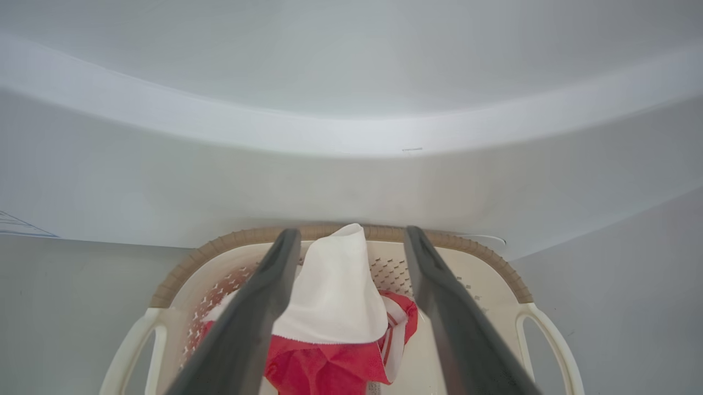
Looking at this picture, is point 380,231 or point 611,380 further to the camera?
point 611,380

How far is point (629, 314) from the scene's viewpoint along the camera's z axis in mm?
433

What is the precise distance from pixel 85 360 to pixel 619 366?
709 mm

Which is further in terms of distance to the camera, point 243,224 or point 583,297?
point 583,297

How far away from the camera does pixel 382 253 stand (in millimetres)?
236

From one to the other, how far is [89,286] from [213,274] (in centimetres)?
20.8

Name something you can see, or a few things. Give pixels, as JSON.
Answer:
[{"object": "clothes", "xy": [335, 291]}]

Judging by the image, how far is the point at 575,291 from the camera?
0.428 metres

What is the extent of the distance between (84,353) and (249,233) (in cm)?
24.4

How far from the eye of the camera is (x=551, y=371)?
354 millimetres

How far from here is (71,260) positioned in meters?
0.297

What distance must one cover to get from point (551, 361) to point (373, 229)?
36.4cm

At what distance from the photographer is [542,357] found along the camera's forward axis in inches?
14.15

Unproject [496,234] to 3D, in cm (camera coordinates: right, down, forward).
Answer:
(12.7, 3.6, 23.1)

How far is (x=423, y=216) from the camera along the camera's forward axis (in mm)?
205

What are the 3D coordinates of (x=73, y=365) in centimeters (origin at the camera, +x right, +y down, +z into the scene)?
(-28.6, 17.8, 25.4)

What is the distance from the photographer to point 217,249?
0.211 meters
